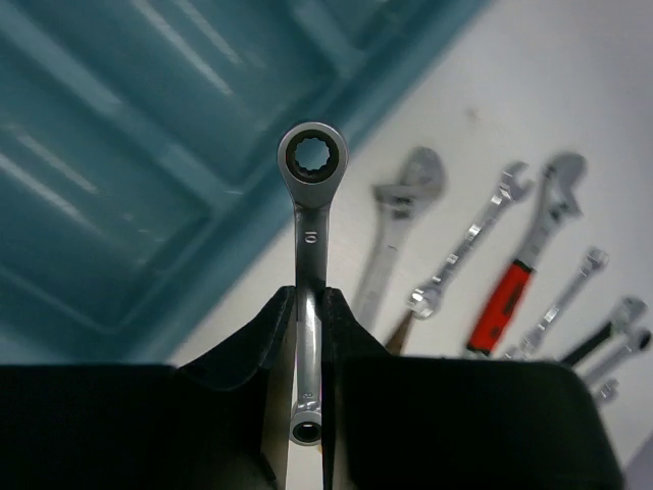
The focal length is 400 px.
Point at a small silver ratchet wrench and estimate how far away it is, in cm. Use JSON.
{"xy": [424, 300], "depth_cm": 39.1}
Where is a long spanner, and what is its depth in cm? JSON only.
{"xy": [402, 201], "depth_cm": 34.1}
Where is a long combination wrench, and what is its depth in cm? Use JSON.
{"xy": [311, 188], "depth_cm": 12.7}
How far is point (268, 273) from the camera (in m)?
0.327
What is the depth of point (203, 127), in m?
0.275
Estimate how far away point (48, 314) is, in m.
0.226
